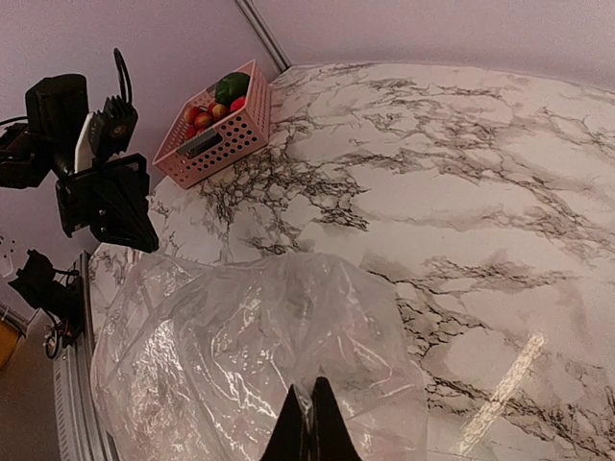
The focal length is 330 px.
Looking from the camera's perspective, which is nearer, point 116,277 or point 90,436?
point 90,436

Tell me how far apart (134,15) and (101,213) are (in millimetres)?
617

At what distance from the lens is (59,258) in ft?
2.269

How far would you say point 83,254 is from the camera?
0.711 m

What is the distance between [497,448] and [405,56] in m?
0.592

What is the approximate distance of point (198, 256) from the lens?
1.443ft

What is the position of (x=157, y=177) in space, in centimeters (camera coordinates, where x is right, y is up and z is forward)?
(-34.8, 12.4, 75.4)

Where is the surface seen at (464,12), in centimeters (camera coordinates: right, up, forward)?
(24.0, 31.2, 37.0)

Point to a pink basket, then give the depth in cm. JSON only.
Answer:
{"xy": [216, 148], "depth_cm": 53.9}

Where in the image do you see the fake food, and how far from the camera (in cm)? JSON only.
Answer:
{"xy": [232, 88], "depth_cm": 58.9}

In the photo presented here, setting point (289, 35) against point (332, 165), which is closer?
point (332, 165)

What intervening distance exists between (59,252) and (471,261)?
0.871 meters

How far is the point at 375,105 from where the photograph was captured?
467 millimetres

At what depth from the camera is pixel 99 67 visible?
602mm

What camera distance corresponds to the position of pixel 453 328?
0.723 ft

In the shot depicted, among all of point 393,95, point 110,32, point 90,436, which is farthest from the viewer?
point 110,32

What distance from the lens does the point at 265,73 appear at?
0.849 metres

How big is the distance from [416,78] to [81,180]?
47.7 cm

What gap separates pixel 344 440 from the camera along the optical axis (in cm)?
6.3
